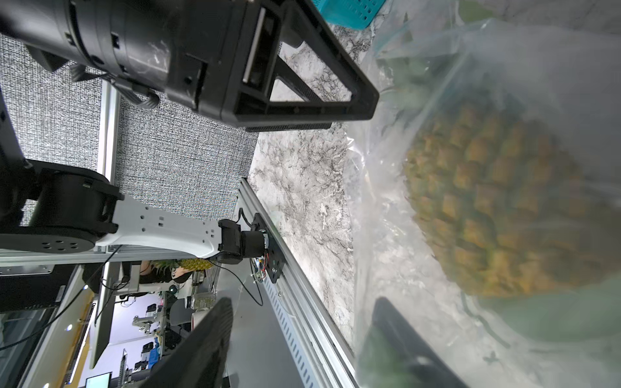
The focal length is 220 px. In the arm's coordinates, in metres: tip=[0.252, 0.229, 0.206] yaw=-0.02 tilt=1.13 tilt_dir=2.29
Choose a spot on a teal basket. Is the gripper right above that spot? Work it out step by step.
Teal basket: pixel (352, 14)
Spot straight below the gripper: (475, 281)
Error right in the picture ≈ -0.078 m
Error up in the picture ≈ 0.345 m
Picture right, in the arm's axes = (cos(yaw), sin(yaw)) = (cos(-0.02), sin(-0.02)) = (1.000, -0.020)
Picture up, in the arm's axes = (-sin(yaw), cos(yaw)) = (0.020, 1.000)
Move = error right × picture right + error up × picture up = -0.078 × (1.000, -0.020) + 0.345 × (0.020, 1.000) = (-0.071, 0.347) m
New position = tip + move = (0.252, 0.229) + (-0.071, 0.347) = (0.181, 0.576) m
Length of the move = √((-0.071)² + 0.347²) = 0.354 m
Lined up (within 0.02 m)? 0.354 ≥ 0.02, so no
